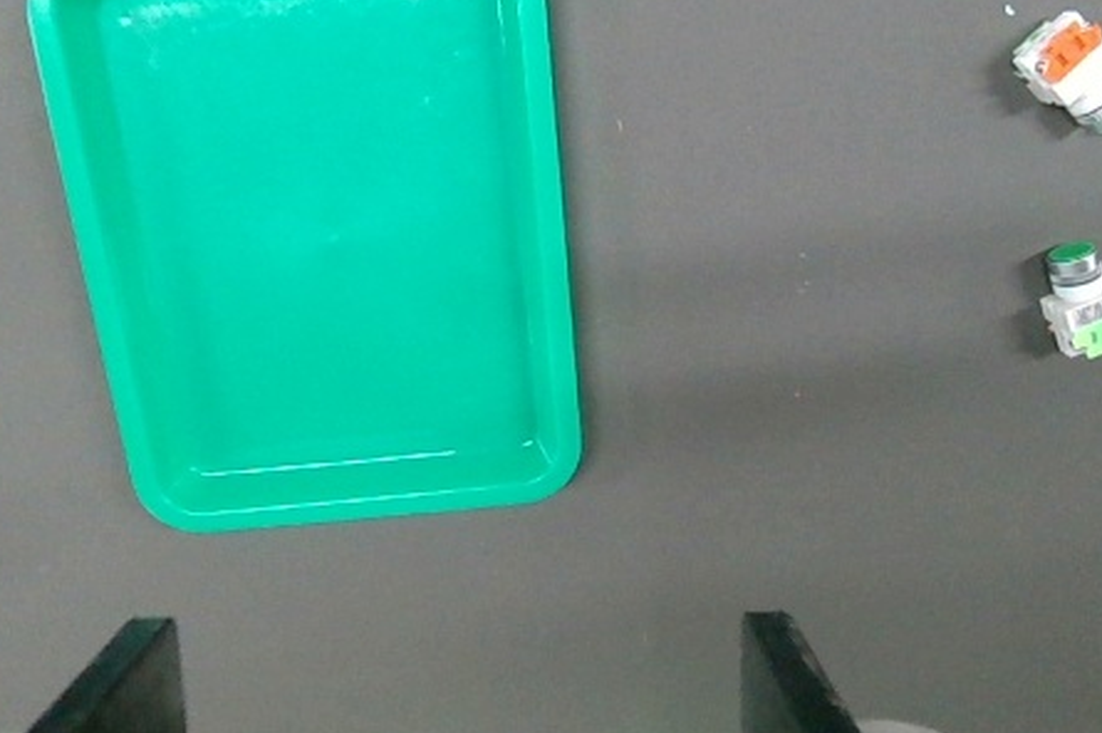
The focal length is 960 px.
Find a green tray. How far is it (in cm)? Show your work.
Pixel: (305, 107)
Opposite edges: (76, 244), (559, 198)
Size in pixels = sqrt((559 - 76)^2 + (244 - 198)^2) = 485 px
True size ≈ 26.3 cm
Depth = focal length * true size / size in pixels = 960 * 26.3 / 485 = 52.1 cm
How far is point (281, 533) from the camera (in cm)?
60.1
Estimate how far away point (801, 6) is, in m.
0.52
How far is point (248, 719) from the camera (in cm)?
64.1
